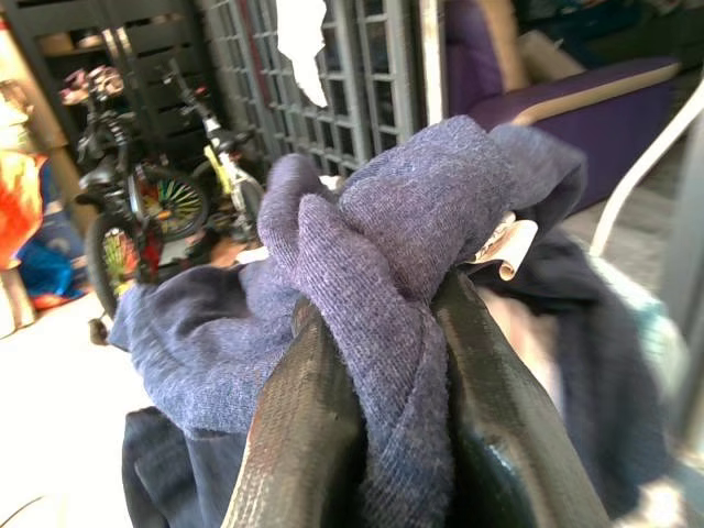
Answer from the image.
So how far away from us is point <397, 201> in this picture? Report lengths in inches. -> about 3.1in
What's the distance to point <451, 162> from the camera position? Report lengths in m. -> about 0.088m
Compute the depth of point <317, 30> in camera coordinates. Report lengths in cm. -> about 122.4cm
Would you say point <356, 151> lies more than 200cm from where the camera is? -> no
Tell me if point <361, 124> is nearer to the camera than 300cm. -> yes
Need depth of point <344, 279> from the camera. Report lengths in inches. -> about 2.6in
